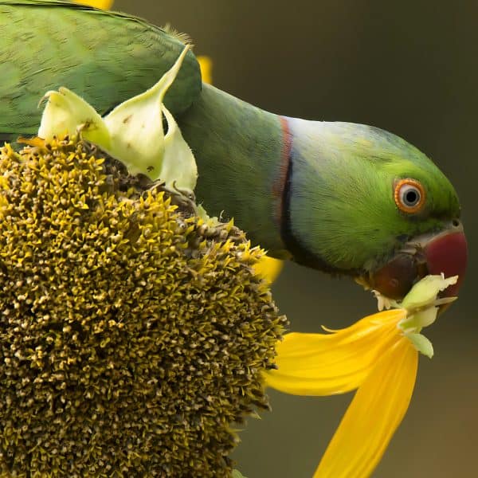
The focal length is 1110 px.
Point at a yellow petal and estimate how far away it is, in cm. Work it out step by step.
Pixel: (333, 355)
Endpoints: (266, 384), (405, 315)
Apparent size = √((405 − 266)² + (384 − 315)²) = 155 px
Physical size ≈ 3.6 cm
Distance from the camera = focal length × physical size / apparent size = 1110 × 3.6 / 155 = 25.8 cm
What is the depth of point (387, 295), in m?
0.275
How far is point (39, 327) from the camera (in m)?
0.190
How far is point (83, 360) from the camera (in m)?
0.192
